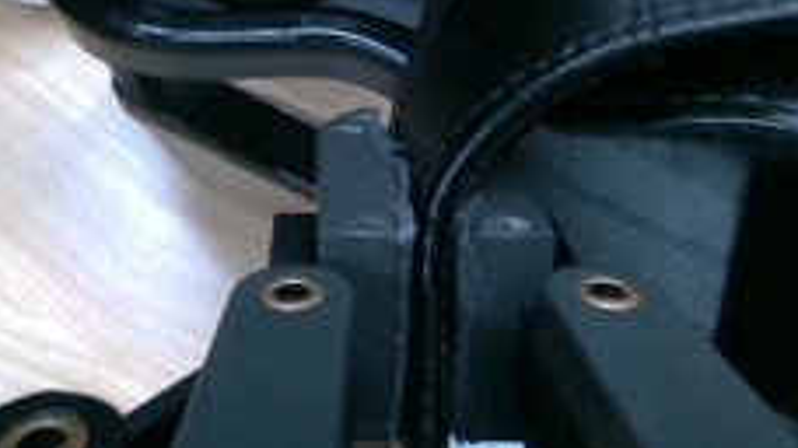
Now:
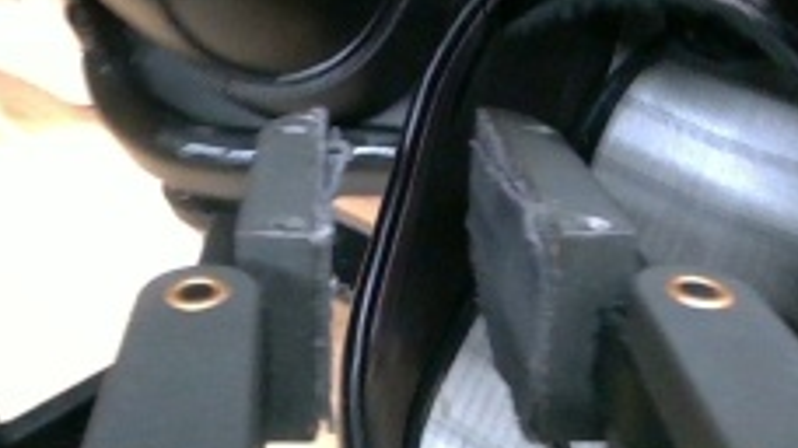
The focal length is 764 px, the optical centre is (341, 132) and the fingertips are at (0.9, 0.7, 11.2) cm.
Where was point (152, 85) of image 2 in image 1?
out of view
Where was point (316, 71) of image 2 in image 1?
out of view
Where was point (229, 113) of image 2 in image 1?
out of view
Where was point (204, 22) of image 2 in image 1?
out of view
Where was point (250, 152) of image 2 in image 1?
[200, 36]
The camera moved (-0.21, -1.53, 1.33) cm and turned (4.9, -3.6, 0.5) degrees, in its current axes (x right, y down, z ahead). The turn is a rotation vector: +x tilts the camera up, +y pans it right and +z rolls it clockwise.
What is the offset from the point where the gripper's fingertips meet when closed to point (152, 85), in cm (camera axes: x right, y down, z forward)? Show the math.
Match in image 1: out of view, so can't triangulate
Estimated depth: about 24.2 cm
Right of the camera = (x - centre x) * depth / focal length = (152 - 341) * 24.2 / 764 = -6.0 cm
Down from the camera = (y - centre y) * depth / focal length = (85 - 132) * 24.2 / 764 = -1.5 cm
From the fingertips = (right, down, depth) - fingertips = (-6.0, -1.5, 24.2) - (0.9, 0.7, 11.2) = (-6.9, -2.2, 13.0) cm
Would the fingertips close on that exact spot? no
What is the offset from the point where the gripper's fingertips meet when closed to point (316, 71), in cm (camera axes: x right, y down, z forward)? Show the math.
Match in image 1: out of view, so can't triangulate
Estimated depth: about 19.5 cm
Right of the camera = (x - centre x) * depth / focal length = (316 - 341) * 19.5 / 764 = -0.6 cm
Down from the camera = (y - centre y) * depth / focal length = (71 - 132) * 19.5 / 764 = -1.6 cm
From the fingertips = (right, down, depth) - fingertips = (-0.6, -1.6, 19.5) - (0.9, 0.7, 11.2) = (-1.5, -2.3, 8.3) cm
Would the fingertips close on that exact spot? no
